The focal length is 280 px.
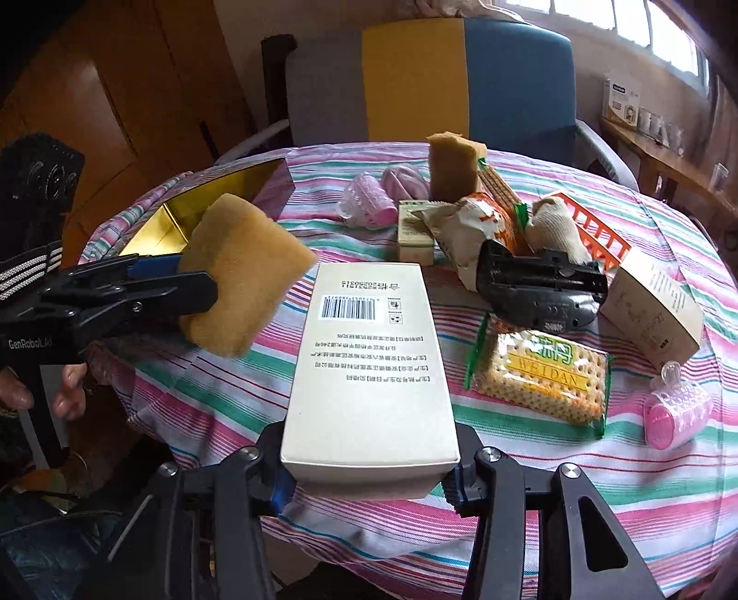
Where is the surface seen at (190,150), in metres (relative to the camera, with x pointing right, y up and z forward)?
(-0.874, 0.855, 0.999)

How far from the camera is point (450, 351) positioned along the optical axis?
0.612ft

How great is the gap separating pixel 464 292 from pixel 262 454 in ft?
0.621

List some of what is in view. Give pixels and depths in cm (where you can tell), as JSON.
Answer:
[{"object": "orange plastic rack", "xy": [595, 231], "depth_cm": 24.0}, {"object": "crumpled snack bag", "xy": [466, 222], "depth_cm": 19.4}, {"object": "black gadget", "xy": [540, 286], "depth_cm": 16.2}, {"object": "chair", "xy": [466, 79]}, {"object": "long cream carton", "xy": [369, 360], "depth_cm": 9.3}, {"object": "striped tablecloth", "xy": [531, 462]}]

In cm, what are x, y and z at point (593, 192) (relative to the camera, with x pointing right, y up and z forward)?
(33.5, 19.6, 28.8)

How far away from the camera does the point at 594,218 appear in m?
0.223

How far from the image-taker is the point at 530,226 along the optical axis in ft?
0.620

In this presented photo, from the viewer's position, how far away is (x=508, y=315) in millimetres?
166

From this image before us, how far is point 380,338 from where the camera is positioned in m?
0.100

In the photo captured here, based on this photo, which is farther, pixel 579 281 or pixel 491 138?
pixel 491 138

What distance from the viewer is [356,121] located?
877 mm

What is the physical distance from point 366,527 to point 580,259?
240mm

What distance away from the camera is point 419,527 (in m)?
0.122

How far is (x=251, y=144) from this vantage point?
85.3cm

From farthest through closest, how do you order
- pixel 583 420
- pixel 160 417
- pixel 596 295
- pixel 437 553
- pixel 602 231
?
pixel 602 231
pixel 160 417
pixel 596 295
pixel 583 420
pixel 437 553

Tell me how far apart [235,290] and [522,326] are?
6.86 inches

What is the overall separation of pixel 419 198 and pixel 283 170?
7.94 inches

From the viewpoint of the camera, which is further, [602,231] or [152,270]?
[602,231]
